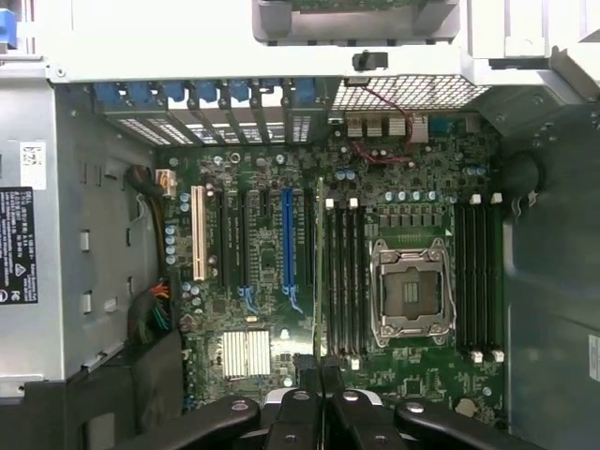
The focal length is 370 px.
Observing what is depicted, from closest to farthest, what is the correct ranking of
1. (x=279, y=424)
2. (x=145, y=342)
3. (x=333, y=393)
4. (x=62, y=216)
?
1. (x=279, y=424)
2. (x=333, y=393)
3. (x=62, y=216)
4. (x=145, y=342)

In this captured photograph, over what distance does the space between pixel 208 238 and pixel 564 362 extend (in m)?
0.309

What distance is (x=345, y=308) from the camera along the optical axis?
350 millimetres

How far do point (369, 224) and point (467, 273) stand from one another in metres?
0.104

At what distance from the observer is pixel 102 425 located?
219 mm

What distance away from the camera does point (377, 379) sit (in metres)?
0.352

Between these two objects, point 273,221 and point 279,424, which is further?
point 273,221

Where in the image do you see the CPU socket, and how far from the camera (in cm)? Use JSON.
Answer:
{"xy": [408, 292], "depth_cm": 34.9}

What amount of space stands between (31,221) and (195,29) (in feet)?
0.837

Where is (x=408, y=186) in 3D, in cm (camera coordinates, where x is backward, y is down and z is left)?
(-35.1, -4.1, -10.4)

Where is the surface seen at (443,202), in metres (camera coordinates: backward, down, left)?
(-0.351, -0.025, -0.138)

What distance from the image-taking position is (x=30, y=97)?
199 mm

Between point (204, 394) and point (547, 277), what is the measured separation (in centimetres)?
31.8

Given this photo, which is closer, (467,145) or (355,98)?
(355,98)

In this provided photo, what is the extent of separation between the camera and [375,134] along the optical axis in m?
0.332

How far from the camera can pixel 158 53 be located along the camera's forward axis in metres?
0.195

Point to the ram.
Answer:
[321,263]

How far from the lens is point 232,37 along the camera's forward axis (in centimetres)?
36.3

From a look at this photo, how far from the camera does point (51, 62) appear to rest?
0.641 ft
